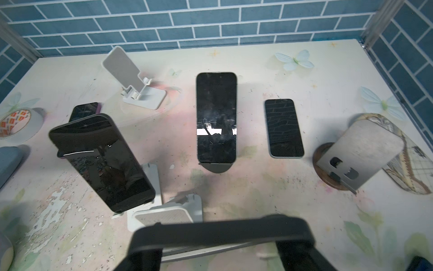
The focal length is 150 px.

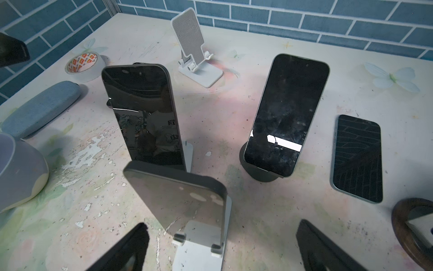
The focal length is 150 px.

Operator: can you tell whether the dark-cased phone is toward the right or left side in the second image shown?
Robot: Right.
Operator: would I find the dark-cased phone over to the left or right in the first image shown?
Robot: Left.
